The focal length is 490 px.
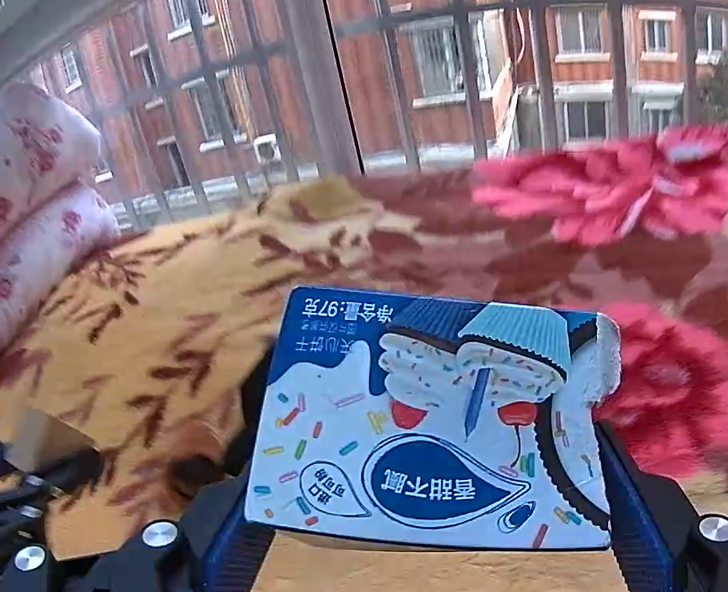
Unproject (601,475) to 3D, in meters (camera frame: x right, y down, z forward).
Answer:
(0.045, 0.035, 0.083)

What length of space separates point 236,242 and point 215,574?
0.582 metres

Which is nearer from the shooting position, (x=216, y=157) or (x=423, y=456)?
(x=423, y=456)

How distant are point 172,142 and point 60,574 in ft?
3.029

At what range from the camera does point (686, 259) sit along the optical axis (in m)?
0.372

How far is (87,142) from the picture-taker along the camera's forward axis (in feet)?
2.332

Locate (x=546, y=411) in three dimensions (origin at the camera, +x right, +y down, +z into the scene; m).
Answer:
(0.036, 0.023, 0.091)

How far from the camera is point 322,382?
3.88 inches

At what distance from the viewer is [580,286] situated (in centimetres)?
38.6

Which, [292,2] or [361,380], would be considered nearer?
[361,380]

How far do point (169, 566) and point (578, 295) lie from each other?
375mm

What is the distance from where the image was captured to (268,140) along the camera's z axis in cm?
80.4

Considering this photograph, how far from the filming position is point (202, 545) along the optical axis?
0.078 meters

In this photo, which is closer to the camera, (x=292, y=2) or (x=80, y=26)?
(x=292, y=2)

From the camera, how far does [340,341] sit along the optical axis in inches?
4.06

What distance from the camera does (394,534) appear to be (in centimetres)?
8.0

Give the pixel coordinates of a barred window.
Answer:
[435,36]

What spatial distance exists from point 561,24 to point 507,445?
66.8 cm
